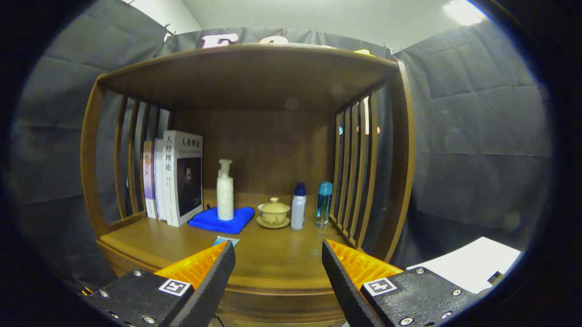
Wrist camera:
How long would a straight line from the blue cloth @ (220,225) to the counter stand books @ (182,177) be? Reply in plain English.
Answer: roughly 16.5 cm
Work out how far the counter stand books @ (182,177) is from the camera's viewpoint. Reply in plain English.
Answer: Somewhere near 40.1 cm.
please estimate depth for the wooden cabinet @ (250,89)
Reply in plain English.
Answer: The wooden cabinet @ (250,89) sits about 35.9 cm away.
